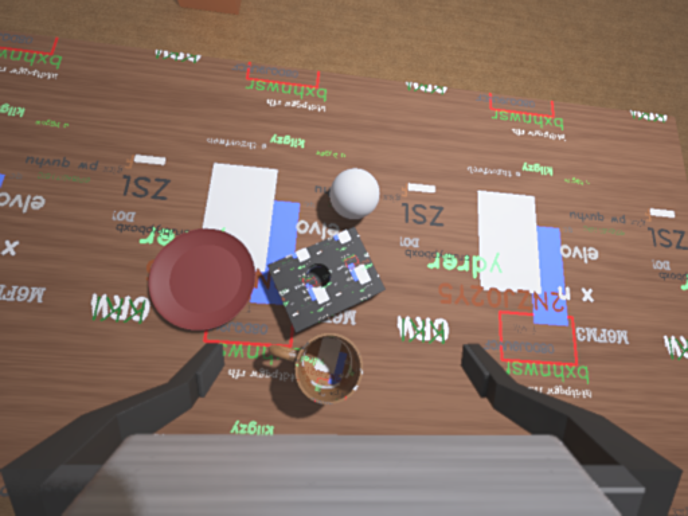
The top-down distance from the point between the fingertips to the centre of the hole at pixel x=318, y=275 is 7.4 centimetres.
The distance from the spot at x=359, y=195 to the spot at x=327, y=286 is 12.2 centimetres.
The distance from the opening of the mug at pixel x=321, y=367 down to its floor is 6.6 centimetres.
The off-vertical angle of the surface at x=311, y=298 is 90 deg.
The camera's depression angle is 77 deg.
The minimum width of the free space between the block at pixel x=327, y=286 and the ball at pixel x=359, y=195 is 1.2 centimetres.
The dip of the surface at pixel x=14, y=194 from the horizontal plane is 0 deg.
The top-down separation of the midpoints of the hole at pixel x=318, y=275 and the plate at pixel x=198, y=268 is 14.7 centimetres.
